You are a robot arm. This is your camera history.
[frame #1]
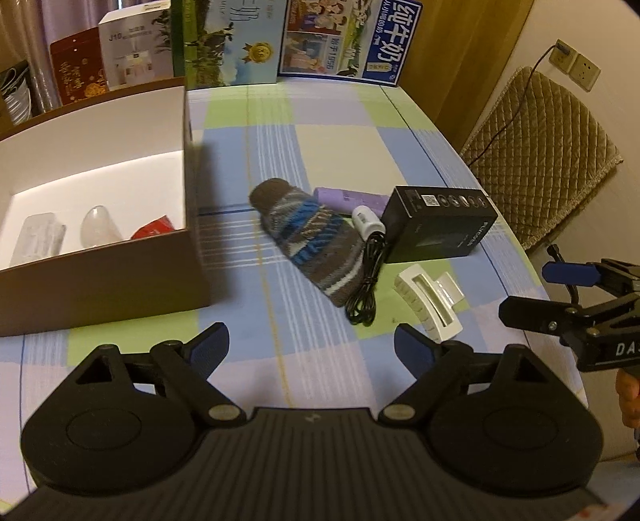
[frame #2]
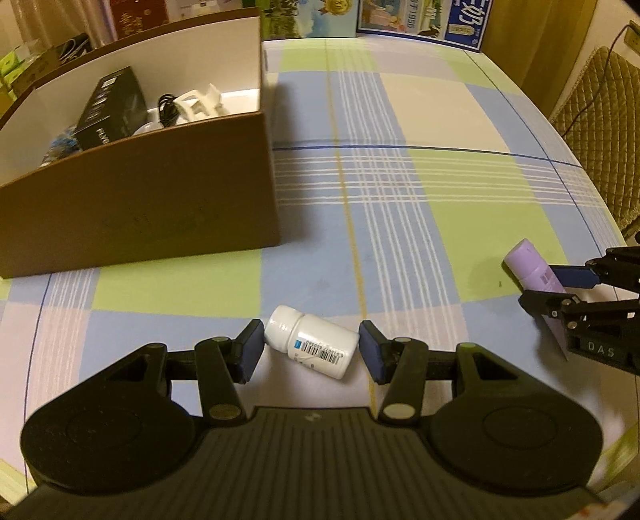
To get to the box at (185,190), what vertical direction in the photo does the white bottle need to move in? up
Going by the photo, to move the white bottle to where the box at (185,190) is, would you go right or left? left
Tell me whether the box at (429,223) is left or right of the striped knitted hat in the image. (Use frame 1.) right
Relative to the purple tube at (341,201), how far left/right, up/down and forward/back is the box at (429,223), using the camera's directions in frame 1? right by 8.5 cm, down by 3.0 cm, back by 6.2 cm
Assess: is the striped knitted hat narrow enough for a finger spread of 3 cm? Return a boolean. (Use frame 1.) false
